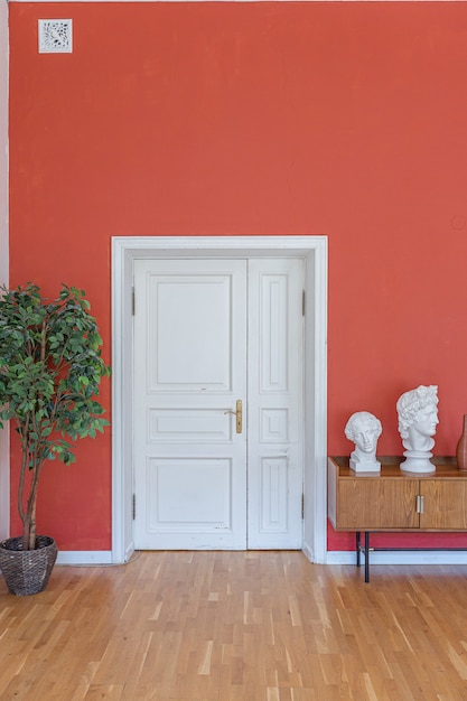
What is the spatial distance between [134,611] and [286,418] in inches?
67.7

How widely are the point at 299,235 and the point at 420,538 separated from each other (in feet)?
7.40

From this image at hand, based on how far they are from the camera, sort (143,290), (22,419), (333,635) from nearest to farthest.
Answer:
(333,635) < (22,419) < (143,290)

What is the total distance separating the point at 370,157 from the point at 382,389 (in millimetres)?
1595

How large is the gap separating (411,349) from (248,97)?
2.07m

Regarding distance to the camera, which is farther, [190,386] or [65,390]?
[190,386]

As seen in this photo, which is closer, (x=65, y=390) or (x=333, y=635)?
(x=333, y=635)

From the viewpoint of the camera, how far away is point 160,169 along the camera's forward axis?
422cm

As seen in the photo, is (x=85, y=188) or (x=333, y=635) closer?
(x=333, y=635)

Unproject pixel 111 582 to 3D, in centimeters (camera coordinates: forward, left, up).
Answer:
(393, 78, -149)

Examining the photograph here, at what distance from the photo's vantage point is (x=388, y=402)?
4.24 meters

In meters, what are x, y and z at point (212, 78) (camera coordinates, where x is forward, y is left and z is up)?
(4.21, 0.15, 1.86)

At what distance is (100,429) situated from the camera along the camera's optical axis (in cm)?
376

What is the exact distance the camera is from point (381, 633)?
321 cm

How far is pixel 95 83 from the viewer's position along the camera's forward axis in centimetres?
421

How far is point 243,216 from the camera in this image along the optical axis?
422 cm

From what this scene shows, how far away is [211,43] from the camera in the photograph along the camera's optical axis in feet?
13.8

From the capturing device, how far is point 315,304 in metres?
4.23

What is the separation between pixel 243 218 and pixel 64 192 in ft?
4.11

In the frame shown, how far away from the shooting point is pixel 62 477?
427 centimetres

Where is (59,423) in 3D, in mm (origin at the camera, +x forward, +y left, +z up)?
(3812, 1080, -456)

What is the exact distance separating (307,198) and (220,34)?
4.17 ft

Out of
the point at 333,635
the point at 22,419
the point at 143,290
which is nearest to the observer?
the point at 333,635
